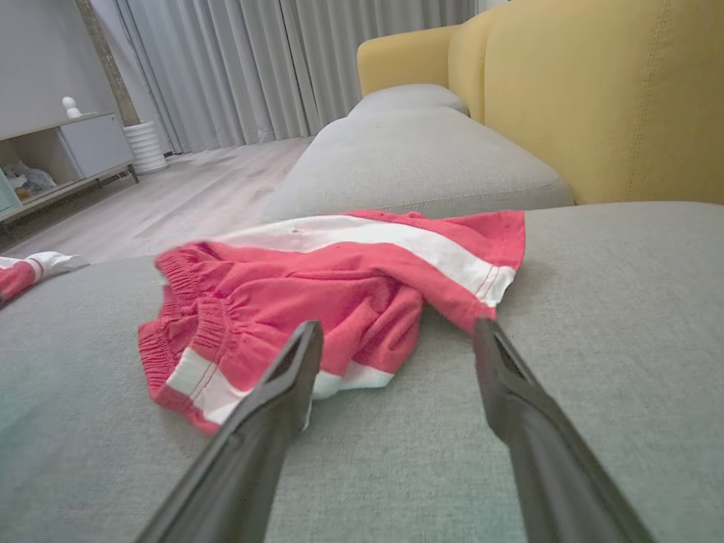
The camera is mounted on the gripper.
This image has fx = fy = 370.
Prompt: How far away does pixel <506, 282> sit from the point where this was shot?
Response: around 25.7 centimeters

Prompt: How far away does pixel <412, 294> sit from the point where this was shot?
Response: around 22.3 centimeters

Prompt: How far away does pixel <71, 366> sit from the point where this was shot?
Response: around 27.8 centimeters

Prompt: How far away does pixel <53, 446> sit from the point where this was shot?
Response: around 21.6 centimeters

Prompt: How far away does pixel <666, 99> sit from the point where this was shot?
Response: around 46.6 centimeters

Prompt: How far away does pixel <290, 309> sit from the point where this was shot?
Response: around 23.3 centimeters

